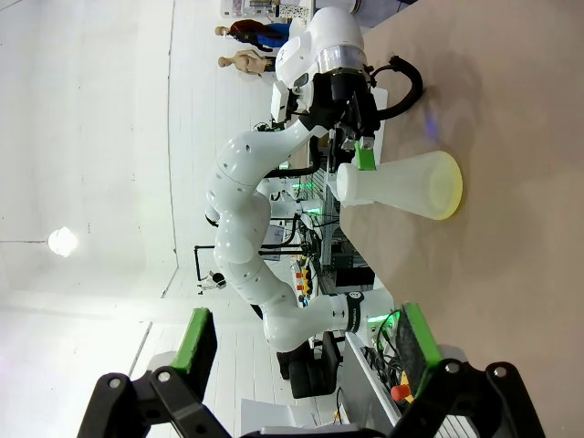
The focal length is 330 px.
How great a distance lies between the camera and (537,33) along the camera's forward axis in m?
0.244

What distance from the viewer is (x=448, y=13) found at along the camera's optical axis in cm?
39.9

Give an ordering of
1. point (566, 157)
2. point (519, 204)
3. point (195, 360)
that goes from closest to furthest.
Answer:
point (195, 360)
point (566, 157)
point (519, 204)

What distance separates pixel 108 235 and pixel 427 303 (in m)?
4.849

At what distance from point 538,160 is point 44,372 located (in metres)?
3.736

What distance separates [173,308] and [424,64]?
4.150m

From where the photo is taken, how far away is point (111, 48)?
3.445 meters

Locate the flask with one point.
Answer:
(401, 187)

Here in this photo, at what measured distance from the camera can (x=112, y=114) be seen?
3.783 metres

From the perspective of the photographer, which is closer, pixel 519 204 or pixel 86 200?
pixel 519 204

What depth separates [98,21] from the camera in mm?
3244

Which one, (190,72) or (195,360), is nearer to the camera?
(195,360)

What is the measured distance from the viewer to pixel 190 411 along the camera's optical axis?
0.255 feet

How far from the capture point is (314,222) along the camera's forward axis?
2099mm

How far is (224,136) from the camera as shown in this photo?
4.302 m

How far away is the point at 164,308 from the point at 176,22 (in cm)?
373.7

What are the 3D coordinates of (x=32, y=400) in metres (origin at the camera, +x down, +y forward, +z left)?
(1.581, 1.980, 2.353)

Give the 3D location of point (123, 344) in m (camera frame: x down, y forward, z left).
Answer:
(1.322, 3.156, 1.876)
